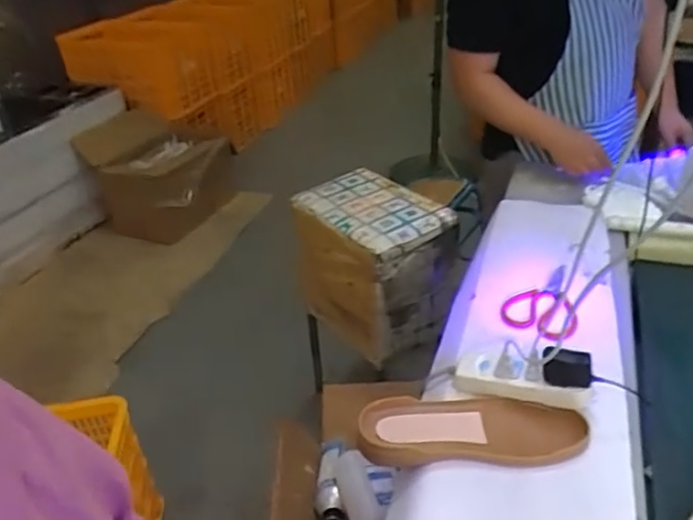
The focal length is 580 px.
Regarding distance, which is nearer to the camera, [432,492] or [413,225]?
[432,492]

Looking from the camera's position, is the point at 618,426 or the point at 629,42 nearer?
the point at 618,426

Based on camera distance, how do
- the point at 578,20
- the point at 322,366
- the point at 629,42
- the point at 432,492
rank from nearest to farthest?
the point at 432,492 → the point at 578,20 → the point at 629,42 → the point at 322,366

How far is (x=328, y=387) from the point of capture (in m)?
1.475

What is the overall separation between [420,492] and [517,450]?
0.126m

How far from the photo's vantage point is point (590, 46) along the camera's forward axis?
3.948 feet

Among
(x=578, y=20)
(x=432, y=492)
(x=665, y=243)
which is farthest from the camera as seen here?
(x=578, y=20)

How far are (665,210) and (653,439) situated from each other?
0.566 metres

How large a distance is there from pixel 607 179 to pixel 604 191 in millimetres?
31

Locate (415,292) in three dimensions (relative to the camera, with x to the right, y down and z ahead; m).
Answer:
(0.165, 0.078, 1.391)

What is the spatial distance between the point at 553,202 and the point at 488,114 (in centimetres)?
35.3

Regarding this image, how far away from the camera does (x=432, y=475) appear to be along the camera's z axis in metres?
0.680

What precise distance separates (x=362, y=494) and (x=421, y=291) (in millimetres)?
479

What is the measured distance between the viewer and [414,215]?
137.3 cm

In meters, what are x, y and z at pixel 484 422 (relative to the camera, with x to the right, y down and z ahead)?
(0.176, 0.207, 0.736)

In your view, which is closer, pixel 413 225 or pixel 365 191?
pixel 413 225

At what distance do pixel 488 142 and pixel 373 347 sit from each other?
578 millimetres

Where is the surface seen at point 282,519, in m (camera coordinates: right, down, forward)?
(-0.131, 0.537, 1.219)

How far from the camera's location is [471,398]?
75.8cm

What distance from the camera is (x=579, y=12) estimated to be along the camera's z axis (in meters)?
1.144

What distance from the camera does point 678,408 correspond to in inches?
30.74

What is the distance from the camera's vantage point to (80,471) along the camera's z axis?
0.289 metres

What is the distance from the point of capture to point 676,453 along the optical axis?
0.710 meters
